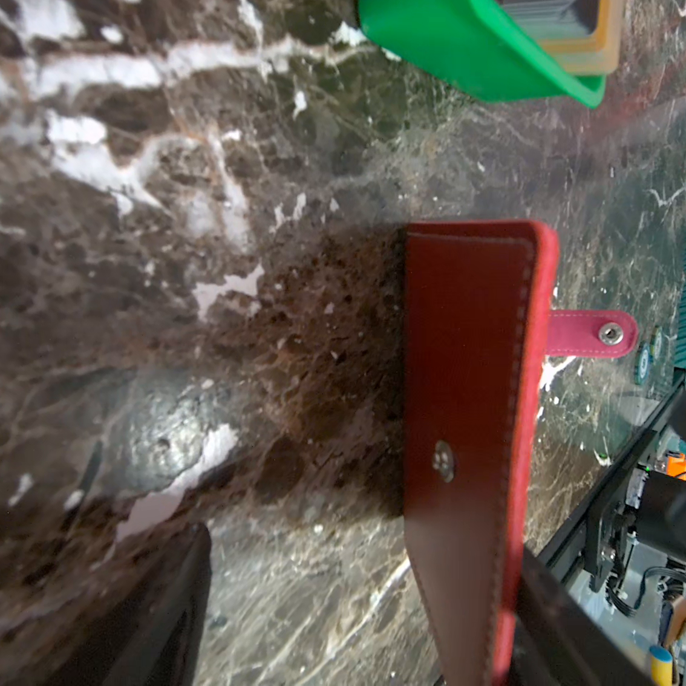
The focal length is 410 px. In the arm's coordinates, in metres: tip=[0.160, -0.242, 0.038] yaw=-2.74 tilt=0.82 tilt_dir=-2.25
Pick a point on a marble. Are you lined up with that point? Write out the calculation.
Marble: at (106, 167)
Where the gripper would land if lowered vertically: (270, 497)
Gap right in the picture ≈ -0.036 m
Gap up in the picture ≈ 0.078 m
Picture right, in the arm's axes = (cos(yaw), sin(yaw)) = (cos(-2.74), sin(-2.74)) = (-0.920, -0.391)
Picture up, in the arm's axes = (-sin(yaw), cos(yaw)) = (0.391, -0.920)
Move = gap right × picture right + gap up × picture up = -0.036 × (-0.920, -0.391) + 0.078 × (0.391, -0.920) = (0.064, -0.058) m
New position = tip + move = (0.160, -0.242) + (0.064, -0.058) = (0.224, -0.300) m
Length of the move = √(0.064² + (-0.058)²) = 0.086 m
Lined up (within 0.02 m)? 0.086 ≥ 0.02, so no
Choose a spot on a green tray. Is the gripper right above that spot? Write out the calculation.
Green tray: at (428, 11)
Where the gripper would land if lowered vertically: (270, 497)
Gap right in the picture ≈ 0.029 m
Gap up in the picture ≈ 0.117 m
Picture right, in the arm's axes = (cos(yaw), sin(yaw)) = (cos(-2.74), sin(-2.74)) = (-0.920, -0.391)
Picture up, in the arm's axes = (-sin(yaw), cos(yaw)) = (0.391, -0.920)
Move = gap right × picture right + gap up × picture up = 0.029 × (-0.920, -0.391) + 0.117 × (0.391, -0.920) = (0.019, -0.119) m
New position = tip + move = (0.160, -0.242) + (0.019, -0.119) = (0.179, -0.361) m
Length of the move = √(0.019² + (-0.119)²) = 0.121 m
Lined up (within 0.02 m)? 0.121 ≥ 0.02, so no
